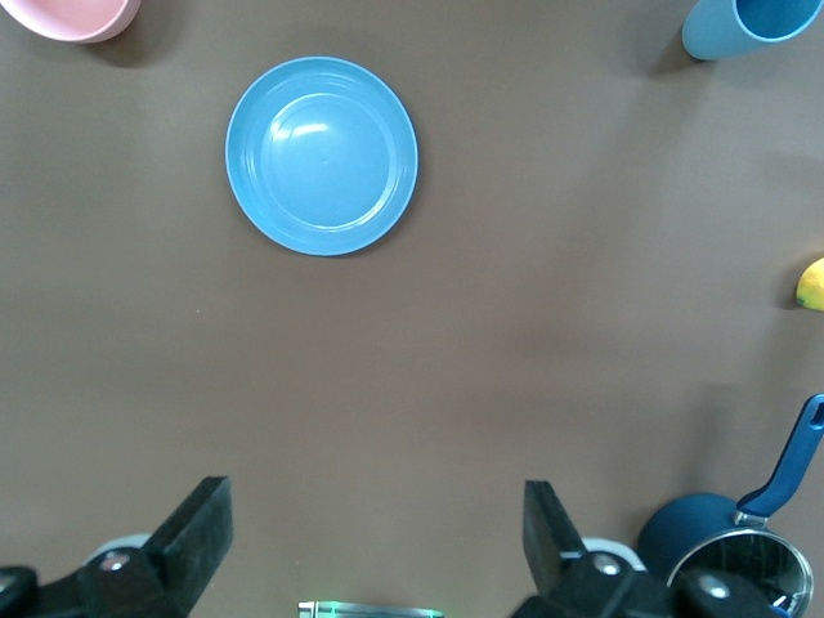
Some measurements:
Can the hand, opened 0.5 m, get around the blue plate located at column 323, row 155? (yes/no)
Yes.

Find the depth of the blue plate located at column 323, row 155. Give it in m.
0.532

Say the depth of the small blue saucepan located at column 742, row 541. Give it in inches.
22.1

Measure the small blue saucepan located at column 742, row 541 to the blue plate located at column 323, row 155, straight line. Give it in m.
0.636

